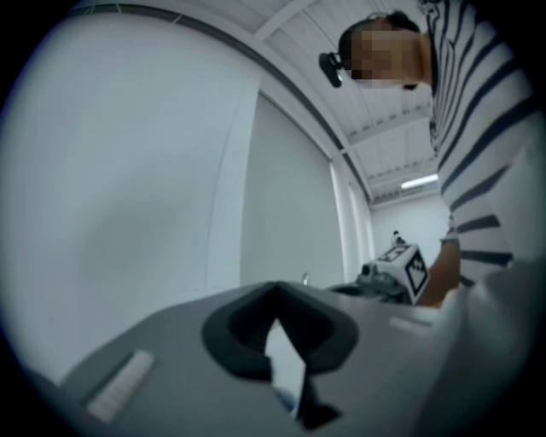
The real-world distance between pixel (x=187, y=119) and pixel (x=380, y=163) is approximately 333 centimeters.
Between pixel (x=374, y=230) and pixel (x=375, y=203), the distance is 88 centimeters.
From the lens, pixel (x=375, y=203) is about 349 centimeters away.
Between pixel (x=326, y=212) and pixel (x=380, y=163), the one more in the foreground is pixel (x=326, y=212).
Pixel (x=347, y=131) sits 162 centimeters from the camera.
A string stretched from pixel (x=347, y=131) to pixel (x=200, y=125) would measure 216 centimeters.
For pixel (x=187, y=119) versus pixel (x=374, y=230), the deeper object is pixel (x=374, y=230).
